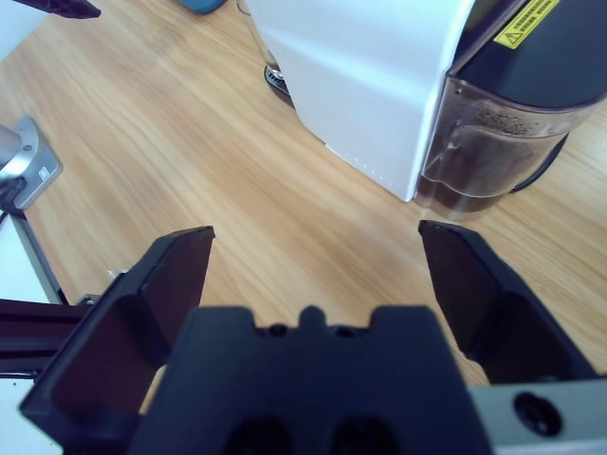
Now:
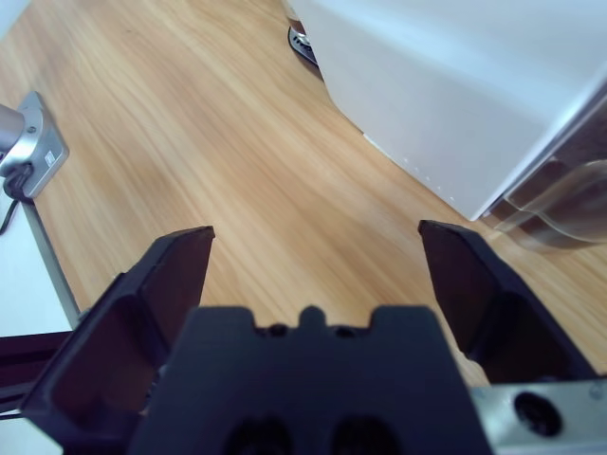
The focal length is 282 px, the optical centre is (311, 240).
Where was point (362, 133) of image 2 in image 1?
[324, 143]
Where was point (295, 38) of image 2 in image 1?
[270, 74]
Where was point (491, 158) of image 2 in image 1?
[404, 140]
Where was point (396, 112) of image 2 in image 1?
[345, 119]
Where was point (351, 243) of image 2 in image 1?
[319, 225]
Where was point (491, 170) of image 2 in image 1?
[407, 149]
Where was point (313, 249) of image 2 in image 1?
[289, 233]
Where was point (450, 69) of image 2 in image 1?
[370, 82]
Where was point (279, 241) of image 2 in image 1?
[260, 229]
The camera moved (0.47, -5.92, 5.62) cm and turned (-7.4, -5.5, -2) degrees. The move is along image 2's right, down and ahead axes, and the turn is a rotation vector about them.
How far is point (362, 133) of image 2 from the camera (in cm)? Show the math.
In image 1: (324, 143)
Lens distortion: small
Corrected for the turn = (324, 143) rotated by (7.4, 5.5, 2) degrees = (357, 100)
Shift in y = 100 - 133 = -33 px
Pixels from centre = 100 - 240 = -140 px
Depth = (focal length · move down - pixels from centre · move ahead) / shift = (282 · (-5.92) - (-140) · 5.62) / (-33) = (-1669.44 - (-786.8)) / (-33) = -882.64 / (-33) = 26.7 cm
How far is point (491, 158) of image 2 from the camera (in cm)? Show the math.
In image 1: (404, 140)
Lens distortion: small
Corrected for the turn = (404, 140) rotated by (7.4, 5.5, 2) degrees = (446, 96)
Shift in y = 96 - 158 = -62 px
Pixels from centre = 96 - 240 = -144 px
Depth = (focal length · move down - pixels from centre · move ahead) / shift = (282 · (-5.92) - (-144) · 5.62) / (-62) = (-1669.44 - (-809.28)) / (-62) = -860.16 / (-62) = 13.9 cm
